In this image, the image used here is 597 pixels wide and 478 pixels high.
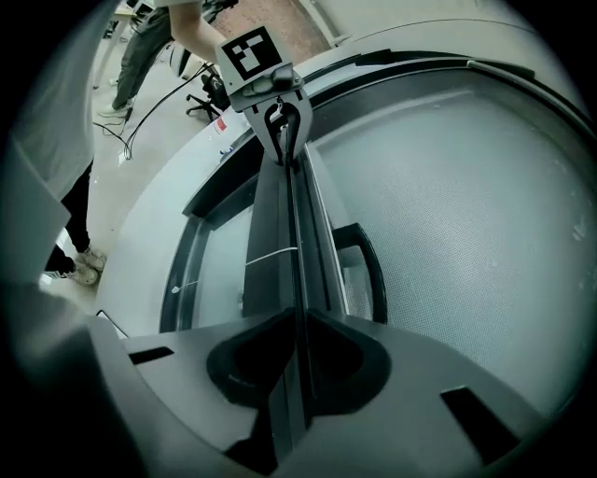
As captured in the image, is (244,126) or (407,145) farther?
(244,126)

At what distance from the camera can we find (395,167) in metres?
0.205

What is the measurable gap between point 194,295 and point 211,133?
112.5 cm

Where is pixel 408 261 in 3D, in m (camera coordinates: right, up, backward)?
(0.130, -0.027, -0.145)

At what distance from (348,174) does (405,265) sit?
200mm

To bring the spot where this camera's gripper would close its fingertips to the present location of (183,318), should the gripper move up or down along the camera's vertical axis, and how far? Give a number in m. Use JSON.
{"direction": "down", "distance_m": 0.281}

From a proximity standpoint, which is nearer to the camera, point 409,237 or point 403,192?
point 409,237

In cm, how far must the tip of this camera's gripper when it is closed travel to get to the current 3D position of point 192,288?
64.7

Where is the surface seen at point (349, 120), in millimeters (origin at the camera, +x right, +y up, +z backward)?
(147, 355, -334)

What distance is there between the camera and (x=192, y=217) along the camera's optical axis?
0.649m

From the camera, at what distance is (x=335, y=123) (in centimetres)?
34.6

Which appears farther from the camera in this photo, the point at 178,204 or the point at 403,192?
the point at 178,204

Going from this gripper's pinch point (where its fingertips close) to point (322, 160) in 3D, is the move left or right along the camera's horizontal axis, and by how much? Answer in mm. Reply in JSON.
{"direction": "right", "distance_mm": 62}

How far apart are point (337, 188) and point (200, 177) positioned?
34.74 inches

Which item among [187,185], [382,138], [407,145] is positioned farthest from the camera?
[187,185]

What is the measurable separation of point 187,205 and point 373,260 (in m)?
0.818

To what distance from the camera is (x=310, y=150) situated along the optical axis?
37.1 centimetres

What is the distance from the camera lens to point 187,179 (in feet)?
2.160

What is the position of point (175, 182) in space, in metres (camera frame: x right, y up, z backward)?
(-0.687, 0.316, -0.596)

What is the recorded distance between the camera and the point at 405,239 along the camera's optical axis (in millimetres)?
157

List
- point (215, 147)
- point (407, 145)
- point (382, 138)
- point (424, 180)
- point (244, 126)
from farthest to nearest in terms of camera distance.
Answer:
point (244, 126) > point (215, 147) > point (382, 138) > point (407, 145) > point (424, 180)

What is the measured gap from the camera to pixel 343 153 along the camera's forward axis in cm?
29.5

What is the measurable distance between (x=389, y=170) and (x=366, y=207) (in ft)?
0.296

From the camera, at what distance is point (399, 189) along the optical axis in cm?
18.8

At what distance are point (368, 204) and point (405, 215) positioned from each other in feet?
0.189

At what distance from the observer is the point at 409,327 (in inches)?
4.52

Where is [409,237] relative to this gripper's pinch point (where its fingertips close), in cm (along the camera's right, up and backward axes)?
(14.8, 5.6, -4.7)
